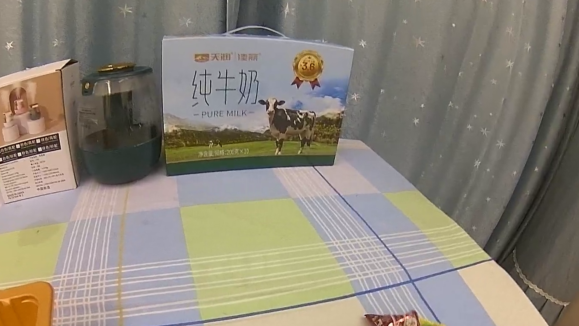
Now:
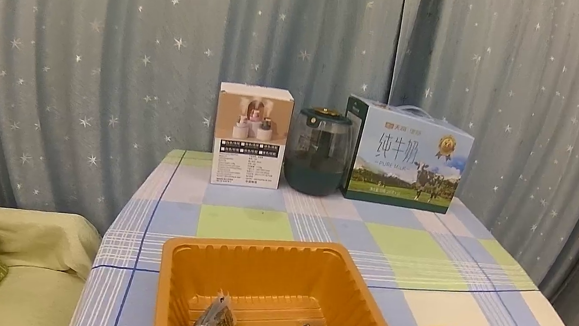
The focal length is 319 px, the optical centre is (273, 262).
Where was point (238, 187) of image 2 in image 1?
[30, 199]
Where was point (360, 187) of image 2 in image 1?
[183, 156]
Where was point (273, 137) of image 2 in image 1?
[48, 125]
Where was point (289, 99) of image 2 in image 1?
[55, 69]
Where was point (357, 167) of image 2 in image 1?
[169, 129]
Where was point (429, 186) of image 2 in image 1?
[294, 130]
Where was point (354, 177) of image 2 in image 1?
[170, 144]
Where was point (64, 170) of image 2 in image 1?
out of view
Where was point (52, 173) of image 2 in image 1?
out of view
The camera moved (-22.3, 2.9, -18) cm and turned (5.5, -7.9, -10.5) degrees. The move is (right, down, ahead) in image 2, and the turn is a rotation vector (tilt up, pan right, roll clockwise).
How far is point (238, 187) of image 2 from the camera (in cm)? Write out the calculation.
Match in image 1: (30, 199)
Lens distortion: too large to triangulate
Estimated depth ≈ 60.5 cm
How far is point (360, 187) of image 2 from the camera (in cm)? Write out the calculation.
Match in image 1: (183, 156)
Lens distortion: too large to triangulate
Estimated depth ≈ 63.3 cm
